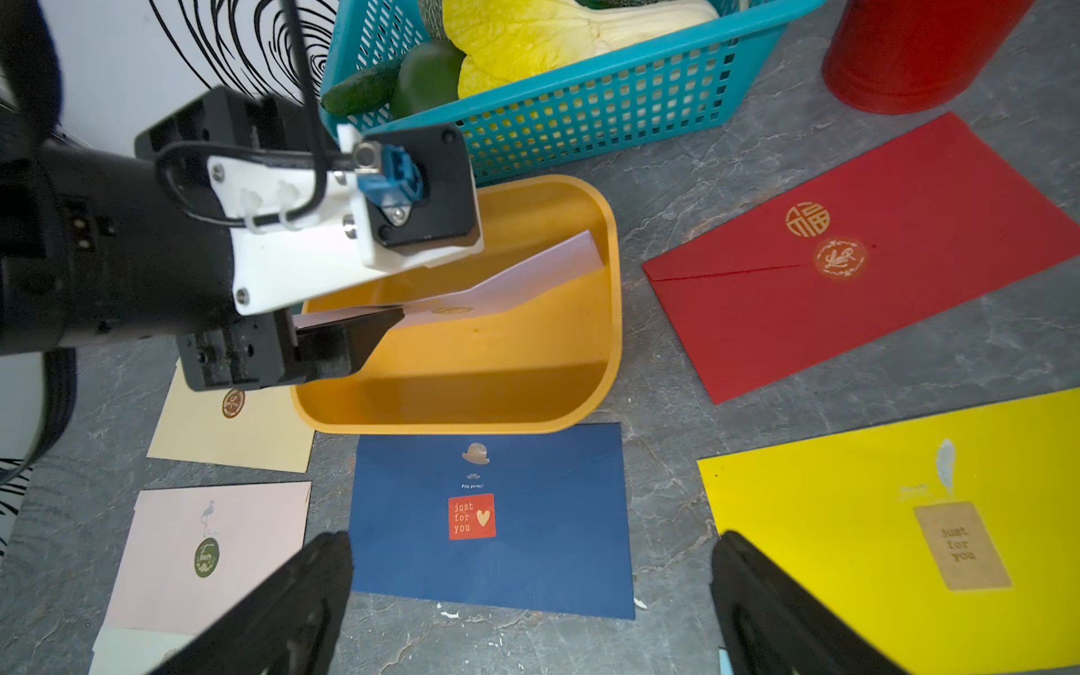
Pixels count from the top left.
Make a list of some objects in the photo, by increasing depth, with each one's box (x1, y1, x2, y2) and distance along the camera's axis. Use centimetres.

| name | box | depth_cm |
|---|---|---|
| red envelope | [644, 114, 1080, 404] | 24.2 |
| red cylindrical container | [823, 0, 1034, 114] | 24.2 |
| teal plastic basket | [321, 0, 825, 185] | 25.1 |
| blue envelope | [349, 424, 634, 619] | 26.2 |
| yellow plastic tray | [292, 176, 622, 434] | 29.3 |
| pale pink envelope | [103, 482, 311, 635] | 33.3 |
| cream envelope | [89, 628, 194, 675] | 33.9 |
| yellow envelope | [147, 364, 314, 472] | 36.4 |

